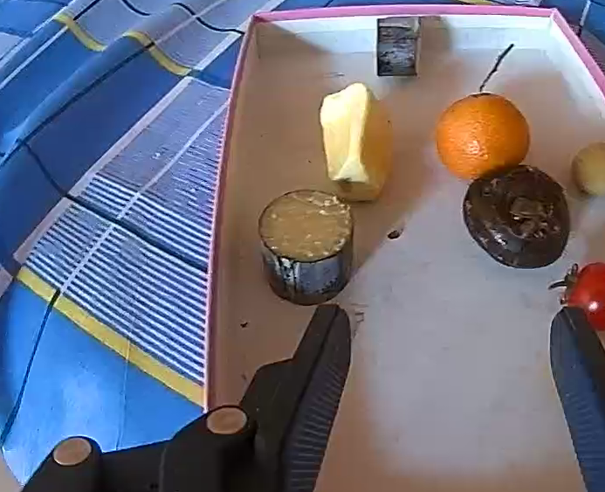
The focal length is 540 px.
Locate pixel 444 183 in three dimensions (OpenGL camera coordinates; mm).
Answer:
(65, 28, -237)

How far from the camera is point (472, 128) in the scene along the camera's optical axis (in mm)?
212

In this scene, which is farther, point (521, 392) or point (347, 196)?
point (347, 196)

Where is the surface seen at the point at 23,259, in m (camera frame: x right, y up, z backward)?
(-0.137, -0.010, -0.236)

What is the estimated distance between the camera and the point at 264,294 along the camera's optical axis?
212 mm

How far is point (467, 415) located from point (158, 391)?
0.370 ft

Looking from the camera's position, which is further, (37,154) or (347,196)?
(37,154)

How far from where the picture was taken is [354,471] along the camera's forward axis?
6.61 inches

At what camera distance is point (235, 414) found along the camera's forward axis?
0.086m

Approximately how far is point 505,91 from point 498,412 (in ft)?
0.598

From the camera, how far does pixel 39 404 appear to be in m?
0.204

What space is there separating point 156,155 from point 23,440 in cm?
15.4

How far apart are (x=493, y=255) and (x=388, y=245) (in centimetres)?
4.4

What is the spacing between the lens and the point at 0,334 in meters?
0.219

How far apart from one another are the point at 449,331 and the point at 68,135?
0.214m

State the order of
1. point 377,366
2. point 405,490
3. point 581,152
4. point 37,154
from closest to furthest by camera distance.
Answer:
point 405,490 → point 377,366 → point 581,152 → point 37,154

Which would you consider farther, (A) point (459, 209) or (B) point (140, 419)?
(A) point (459, 209)

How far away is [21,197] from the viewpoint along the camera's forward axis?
24.3cm

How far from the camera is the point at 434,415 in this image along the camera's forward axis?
0.176 metres

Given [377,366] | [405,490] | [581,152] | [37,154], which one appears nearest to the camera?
[405,490]

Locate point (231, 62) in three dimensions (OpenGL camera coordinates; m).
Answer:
(-0.047, 0.109, -0.314)

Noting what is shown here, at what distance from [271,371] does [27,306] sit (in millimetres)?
174

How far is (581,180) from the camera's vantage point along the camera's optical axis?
218mm
